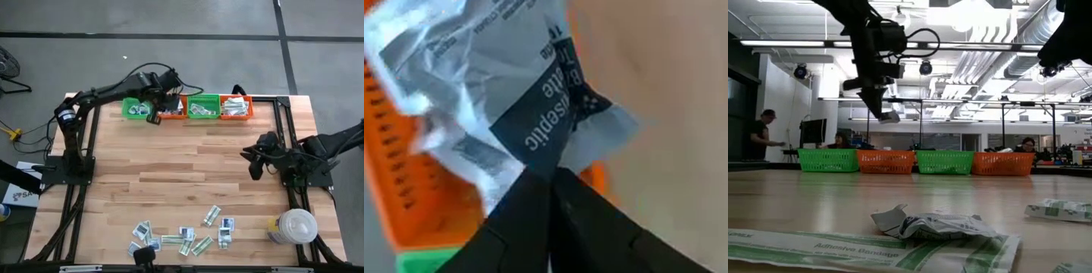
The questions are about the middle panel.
> I want to know how far the crumpled grey-white packet at 526,51 is from the camera.
A: 3.9 inches
B: 0.8 inches
C: 0.4 inches
D: 1.8 inches
A
> How much extra depth does the spot at 423,182 have over the dark label at 552,138?
A: 5.6 inches
B: 3.6 inches
A
> For this image, determine the depth of the spot at 416,198.
A: 27.2 inches
B: 46.3 inches
C: 9.4 inches
D: 16.0 inches
C
